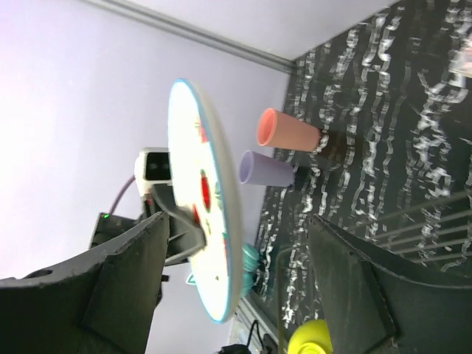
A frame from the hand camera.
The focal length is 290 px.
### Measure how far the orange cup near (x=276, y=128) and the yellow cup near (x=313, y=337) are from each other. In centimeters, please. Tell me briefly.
I'd say 39.8 centimeters.

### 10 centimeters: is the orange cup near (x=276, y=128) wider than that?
no

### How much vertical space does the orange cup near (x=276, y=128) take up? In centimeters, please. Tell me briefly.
It stands 12.8 centimeters high.

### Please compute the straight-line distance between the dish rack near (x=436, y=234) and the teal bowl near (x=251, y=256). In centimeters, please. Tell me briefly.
Roughly 50.9 centimeters.

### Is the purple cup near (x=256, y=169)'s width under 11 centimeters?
yes

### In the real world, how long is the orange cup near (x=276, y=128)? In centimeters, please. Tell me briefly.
14.6 centimeters end to end.

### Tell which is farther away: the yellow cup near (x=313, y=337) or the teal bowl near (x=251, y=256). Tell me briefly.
The teal bowl is the farther one.

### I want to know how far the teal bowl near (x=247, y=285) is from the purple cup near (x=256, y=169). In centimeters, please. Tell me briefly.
It comes to 35.8 centimeters.

